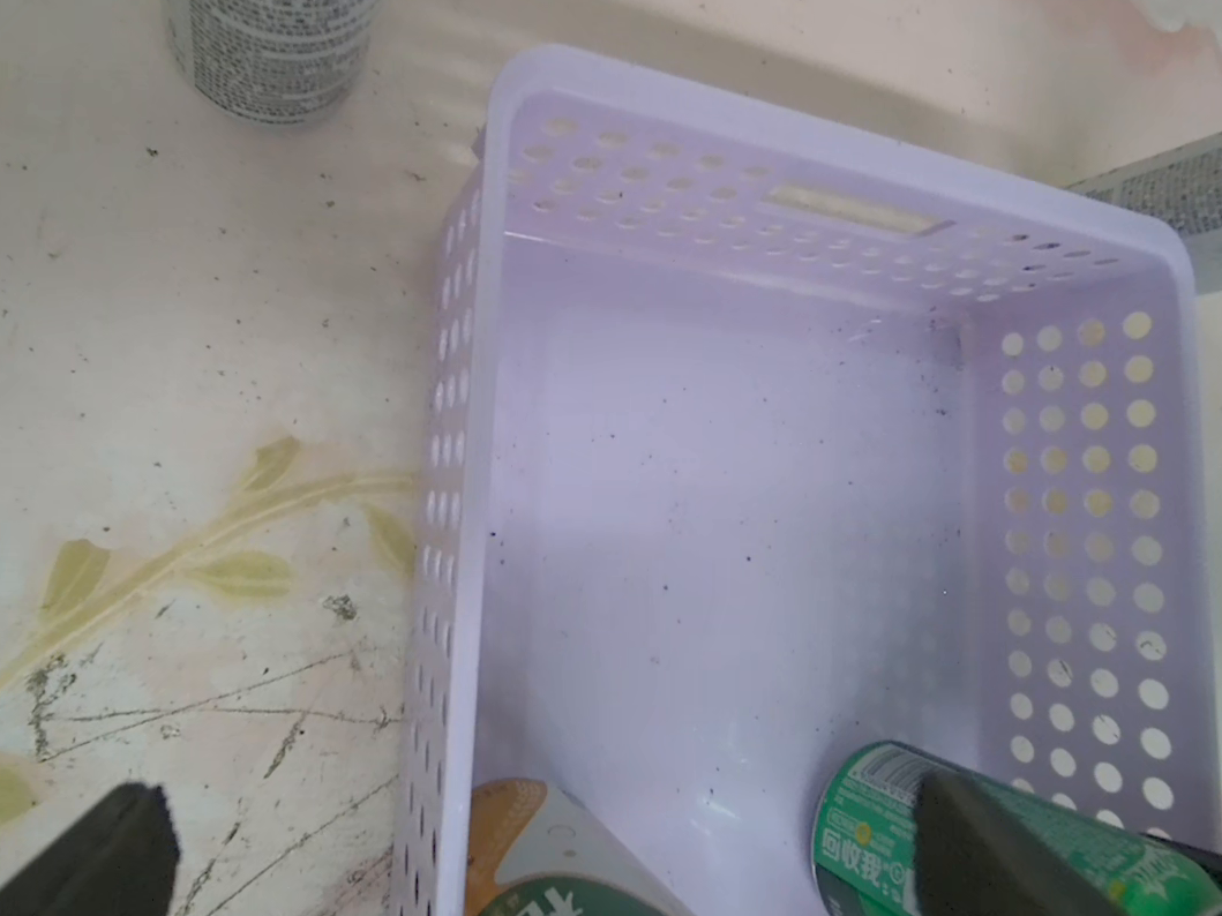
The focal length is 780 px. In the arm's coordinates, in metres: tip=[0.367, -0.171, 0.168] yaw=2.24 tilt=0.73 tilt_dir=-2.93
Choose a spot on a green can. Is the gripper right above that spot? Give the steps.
Green can: pixel (872, 862)
Going straight down, the gripper lands at: (354, 653)
Offset right in the picture ≈ 0.163 m
Offset up in the picture ≈ -0.065 m
Picture right, in the arm's axes = (cos(yaw), sin(yaw)) = (cos(2.24), sin(2.24)) = (-0.620, 0.784)
Picture up, in the arm's axes = (-sin(yaw), cos(yaw)) = (-0.784, -0.620)
Move = offset right × picture right + offset up × picture up = 0.163 × (-0.620, 0.784) + (-0.065) × (-0.784, -0.620) = (-0.050, 0.168) m
New position = tip + move = (0.367, -0.171) + (-0.050, 0.168) = (0.317, -0.003) m
Length of the move = √((-0.050)² + 0.168²) = 0.175 m
Lined up (within 0.02 m)? 0.175 ≥ 0.02, so no
